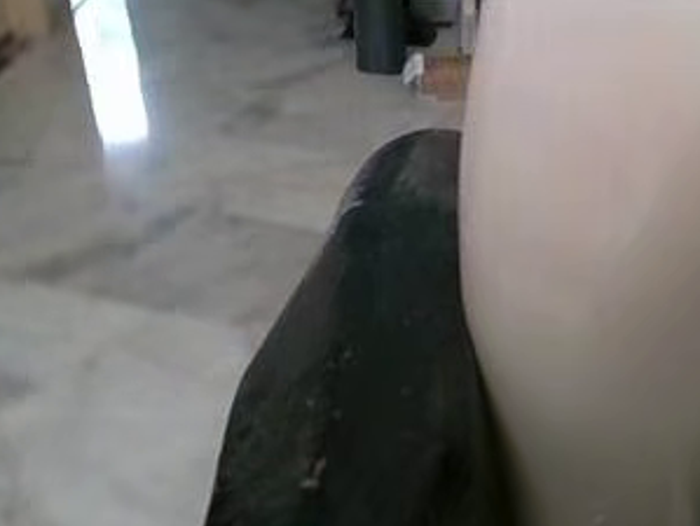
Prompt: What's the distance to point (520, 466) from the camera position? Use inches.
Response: Depth: 2.5 inches.

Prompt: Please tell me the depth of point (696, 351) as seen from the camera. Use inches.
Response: Roughly 2.2 inches.

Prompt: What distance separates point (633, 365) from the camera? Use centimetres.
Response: Somewhere near 5.7 centimetres.

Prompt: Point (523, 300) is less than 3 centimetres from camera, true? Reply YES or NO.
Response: NO

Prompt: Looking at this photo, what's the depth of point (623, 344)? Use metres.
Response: The depth is 0.056 metres.

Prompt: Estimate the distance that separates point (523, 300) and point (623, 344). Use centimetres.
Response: About 0.7 centimetres, straight-line.

